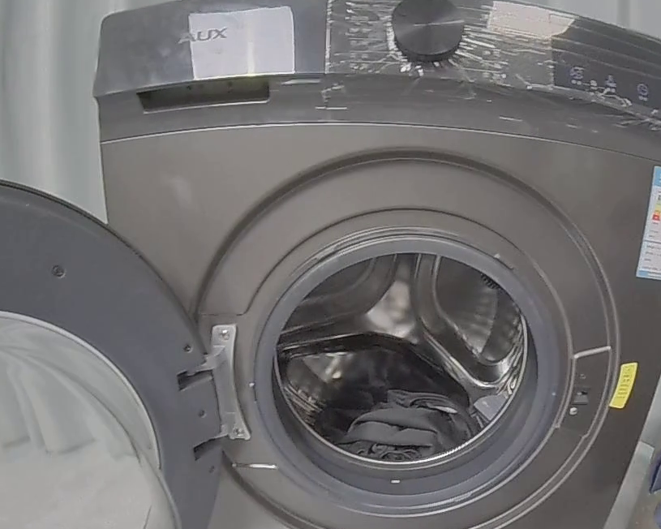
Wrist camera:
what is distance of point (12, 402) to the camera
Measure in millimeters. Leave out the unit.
970
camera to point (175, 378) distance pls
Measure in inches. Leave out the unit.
13.9
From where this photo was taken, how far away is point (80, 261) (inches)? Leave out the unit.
11.4
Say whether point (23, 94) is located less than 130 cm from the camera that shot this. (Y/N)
Y.
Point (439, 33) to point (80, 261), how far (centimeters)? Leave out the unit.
32.3
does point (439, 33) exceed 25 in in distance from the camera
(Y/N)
N.
